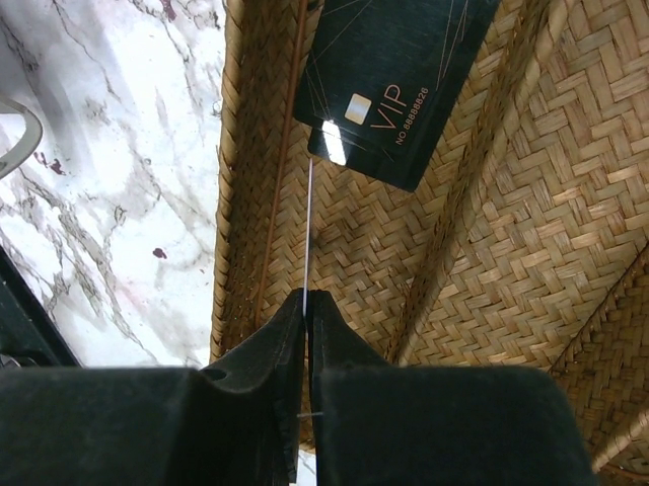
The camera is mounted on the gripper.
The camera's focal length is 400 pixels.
1. Can you measure the point at <432, 385> to the point at <404, 247> in cm?
16.8 centimeters
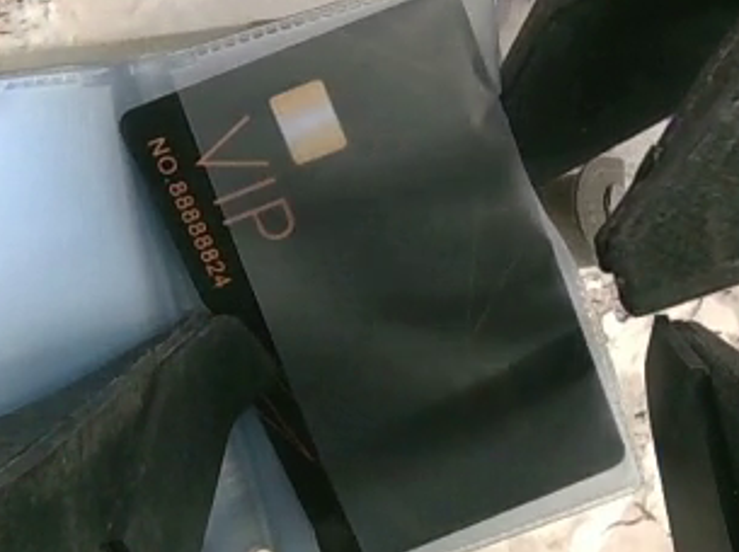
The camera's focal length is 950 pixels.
2. Can you measure the point at <410, 146> to the point at <531, 182> in cm?
2.1 centimeters
